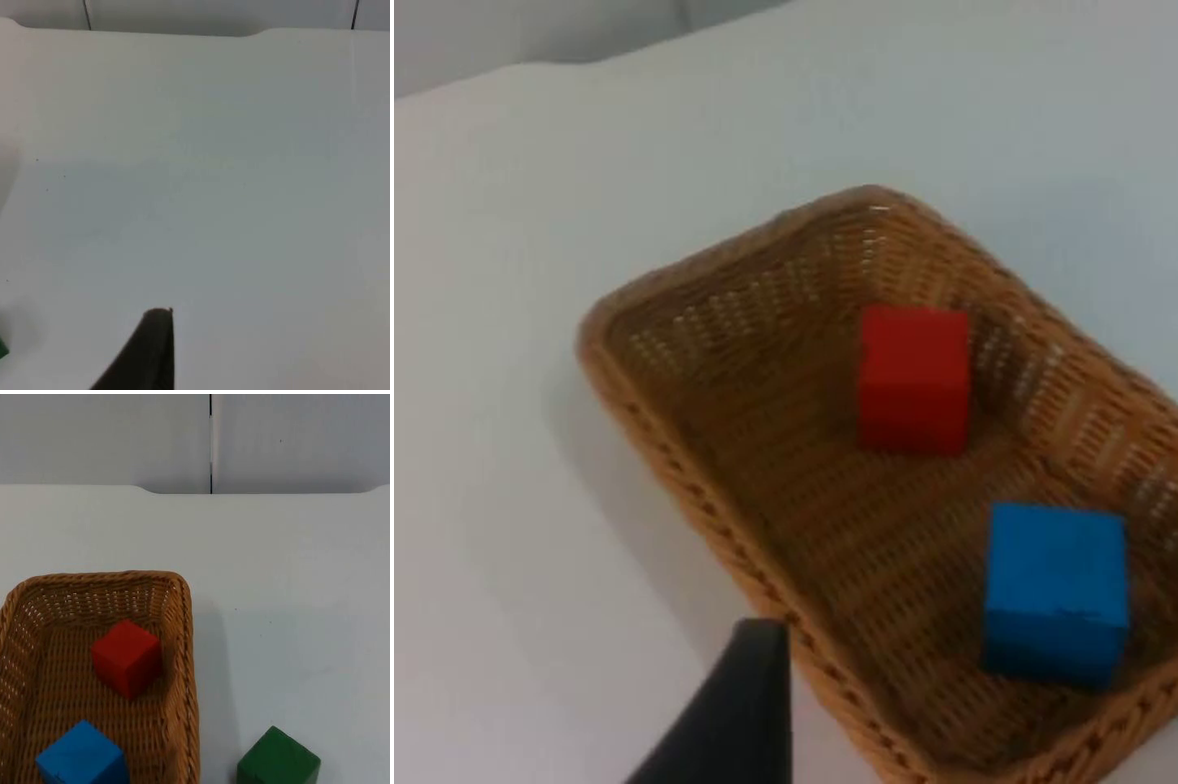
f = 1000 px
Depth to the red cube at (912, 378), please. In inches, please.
17.4 inches
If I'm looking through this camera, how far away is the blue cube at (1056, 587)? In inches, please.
14.6 inches
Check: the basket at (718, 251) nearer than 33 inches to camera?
yes
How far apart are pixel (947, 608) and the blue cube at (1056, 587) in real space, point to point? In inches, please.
2.6 inches
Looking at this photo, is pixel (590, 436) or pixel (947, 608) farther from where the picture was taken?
pixel (590, 436)
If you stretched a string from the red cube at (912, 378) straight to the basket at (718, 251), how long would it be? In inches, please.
4.8 inches
